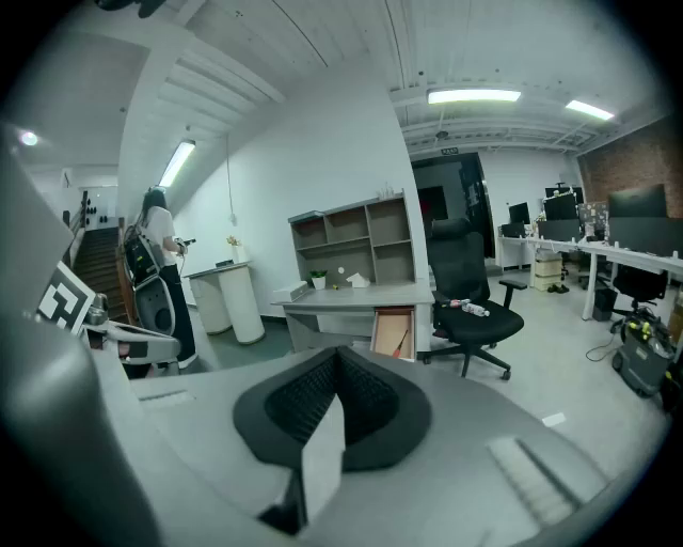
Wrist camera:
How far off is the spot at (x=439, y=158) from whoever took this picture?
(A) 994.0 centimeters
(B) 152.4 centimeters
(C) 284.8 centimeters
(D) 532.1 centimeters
(C)

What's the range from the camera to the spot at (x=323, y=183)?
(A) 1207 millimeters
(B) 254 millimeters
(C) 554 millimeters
(A)

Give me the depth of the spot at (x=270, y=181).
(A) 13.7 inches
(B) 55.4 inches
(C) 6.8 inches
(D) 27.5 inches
(B)

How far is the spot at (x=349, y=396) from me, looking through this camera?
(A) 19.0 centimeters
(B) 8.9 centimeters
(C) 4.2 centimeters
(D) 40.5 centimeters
(B)

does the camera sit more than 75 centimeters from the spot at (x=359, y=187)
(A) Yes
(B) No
(A)

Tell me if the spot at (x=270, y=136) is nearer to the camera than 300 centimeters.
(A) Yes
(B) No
(A)

